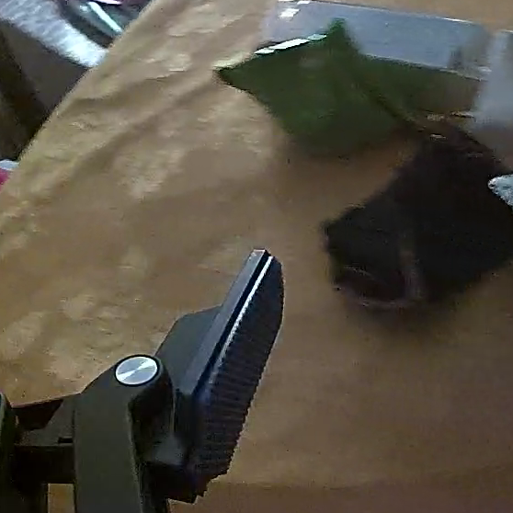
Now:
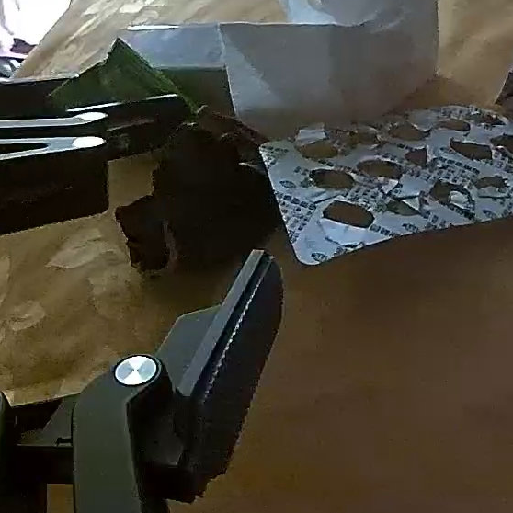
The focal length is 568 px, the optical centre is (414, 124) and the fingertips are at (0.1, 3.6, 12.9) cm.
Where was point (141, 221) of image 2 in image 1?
[366, 242]
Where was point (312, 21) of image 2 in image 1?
out of view
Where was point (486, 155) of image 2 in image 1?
out of view
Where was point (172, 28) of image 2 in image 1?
[366, 11]
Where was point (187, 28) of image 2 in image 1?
[388, 14]
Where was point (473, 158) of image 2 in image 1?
out of view
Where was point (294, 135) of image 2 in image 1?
out of view
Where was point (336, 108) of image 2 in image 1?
out of view
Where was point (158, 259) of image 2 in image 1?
[391, 290]
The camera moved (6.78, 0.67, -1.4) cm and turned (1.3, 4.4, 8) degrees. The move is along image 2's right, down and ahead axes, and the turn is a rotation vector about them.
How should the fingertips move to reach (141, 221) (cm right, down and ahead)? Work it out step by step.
Same point in image 1: (366, 242)
Lens distortion: too large to triangulate
Depth ≈ 16.6 cm
Right of the camera ≈ -8.8 cm
Down from the camera ≈ 3.1 cm
From the fingertips = (right, down, depth) - fingertips = (-8.8, 3.1, 16.6) - (0.1, 3.6, 12.9) = (-8.9, -0.5, 3.7) cm
Between the fingers? no
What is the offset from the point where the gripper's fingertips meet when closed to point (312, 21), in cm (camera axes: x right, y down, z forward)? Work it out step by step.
Same point in image 1: out of view, so can't triangulate
Depth ≈ 17.3 cm
Right of the camera = (x - centre x) · depth / focal length = (312 - 414) · 17.3 / 568 = -3.1 cm
Down from the camera = (y - centre y) · depth / focal length = (21 - 124) · 17.3 / 568 = -3.1 cm
From the fingertips = (right, down, depth) - fingertips = (-3.1, -3.1, 17.3) - (0.1, 3.6, 12.9) = (-3.2, -6.7, 4.4) cm
Between the fingers? no
